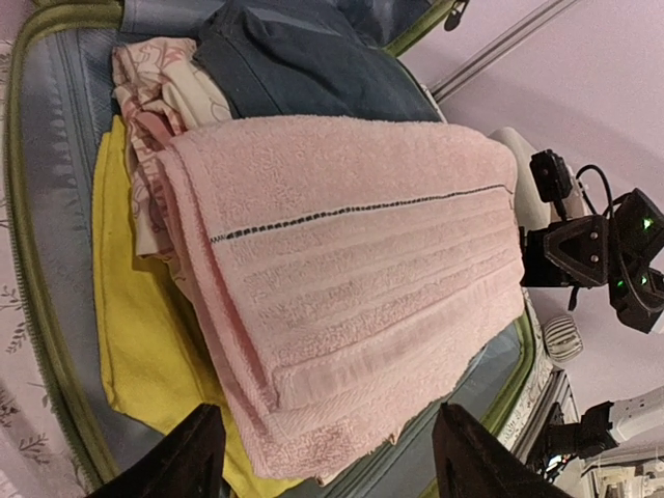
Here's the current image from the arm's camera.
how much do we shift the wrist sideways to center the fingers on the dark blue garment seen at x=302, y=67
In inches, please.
Left 0.7 inches.

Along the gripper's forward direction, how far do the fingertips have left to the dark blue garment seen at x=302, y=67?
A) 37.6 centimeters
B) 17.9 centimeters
B)

